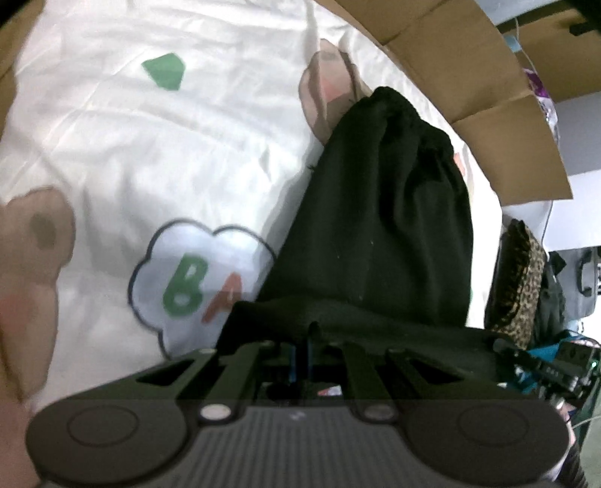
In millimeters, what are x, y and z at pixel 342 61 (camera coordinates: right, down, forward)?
(52, -265, 290)

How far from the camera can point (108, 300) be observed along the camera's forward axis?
17.3 centimetres

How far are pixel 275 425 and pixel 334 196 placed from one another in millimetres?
220

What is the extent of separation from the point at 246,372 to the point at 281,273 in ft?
0.471

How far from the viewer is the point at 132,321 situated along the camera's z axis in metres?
0.181

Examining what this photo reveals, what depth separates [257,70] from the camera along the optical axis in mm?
232

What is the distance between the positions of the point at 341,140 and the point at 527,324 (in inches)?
22.35

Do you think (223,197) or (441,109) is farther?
(441,109)

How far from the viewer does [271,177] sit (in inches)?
9.38

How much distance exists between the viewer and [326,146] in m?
0.259

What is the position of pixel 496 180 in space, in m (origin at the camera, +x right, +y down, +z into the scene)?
(0.449, -0.193, 0.510)

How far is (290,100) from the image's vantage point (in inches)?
9.92

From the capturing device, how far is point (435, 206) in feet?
1.008

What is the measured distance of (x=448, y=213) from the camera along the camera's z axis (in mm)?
316

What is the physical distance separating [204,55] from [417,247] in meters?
0.300

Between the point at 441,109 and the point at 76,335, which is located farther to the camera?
the point at 441,109

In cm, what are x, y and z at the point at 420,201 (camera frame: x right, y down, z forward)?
(13.5, -7.2, 29.3)

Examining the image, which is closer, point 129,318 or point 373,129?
point 129,318

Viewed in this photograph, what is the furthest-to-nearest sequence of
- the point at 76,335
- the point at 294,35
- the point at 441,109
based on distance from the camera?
the point at 441,109 → the point at 294,35 → the point at 76,335

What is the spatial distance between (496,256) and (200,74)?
572 millimetres

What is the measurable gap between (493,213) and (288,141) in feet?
1.510

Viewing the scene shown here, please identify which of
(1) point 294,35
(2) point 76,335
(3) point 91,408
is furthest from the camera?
(1) point 294,35

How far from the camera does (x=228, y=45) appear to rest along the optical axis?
21.5 cm
